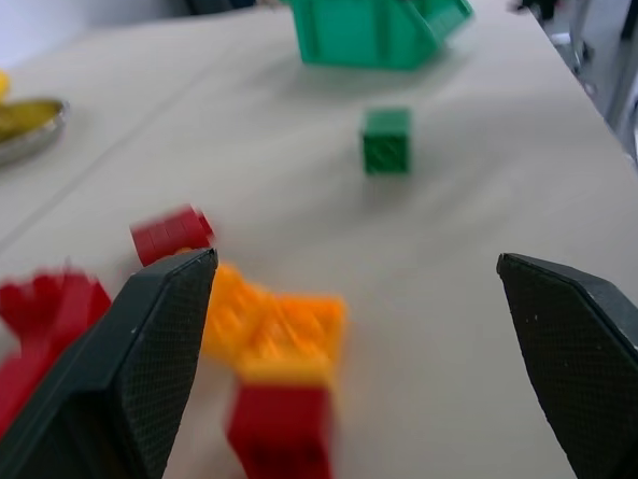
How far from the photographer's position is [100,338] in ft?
0.208

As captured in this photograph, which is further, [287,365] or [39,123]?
[39,123]

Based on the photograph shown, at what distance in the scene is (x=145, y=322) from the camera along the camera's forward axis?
2.59 inches

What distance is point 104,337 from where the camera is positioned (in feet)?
0.208

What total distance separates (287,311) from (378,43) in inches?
13.83

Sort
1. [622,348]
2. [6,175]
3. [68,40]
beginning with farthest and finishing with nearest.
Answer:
[68,40], [6,175], [622,348]

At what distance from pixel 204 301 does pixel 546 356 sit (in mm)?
72

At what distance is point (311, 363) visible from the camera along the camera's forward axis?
160mm

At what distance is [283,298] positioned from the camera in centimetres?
19.3

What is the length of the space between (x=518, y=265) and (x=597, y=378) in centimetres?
3.1

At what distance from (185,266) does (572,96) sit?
1.262ft

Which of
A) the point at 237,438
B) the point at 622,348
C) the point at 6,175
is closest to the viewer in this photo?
the point at 622,348

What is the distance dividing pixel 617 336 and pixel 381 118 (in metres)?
0.251

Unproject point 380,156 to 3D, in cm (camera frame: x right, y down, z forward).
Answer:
(4.1, -5.6, 28.6)

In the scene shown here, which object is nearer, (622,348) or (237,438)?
(622,348)

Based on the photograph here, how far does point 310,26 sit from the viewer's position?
464 millimetres

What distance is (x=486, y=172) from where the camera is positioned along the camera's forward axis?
0.277m

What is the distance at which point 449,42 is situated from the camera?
1.651ft

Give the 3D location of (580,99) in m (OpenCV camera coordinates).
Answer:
(0.220, -0.118, 0.349)

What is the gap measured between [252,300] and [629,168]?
0.827 ft

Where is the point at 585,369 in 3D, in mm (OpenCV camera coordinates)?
(45, 22, 70)

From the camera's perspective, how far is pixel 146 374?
6.4 cm

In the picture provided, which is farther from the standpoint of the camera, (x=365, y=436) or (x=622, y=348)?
(x=365, y=436)
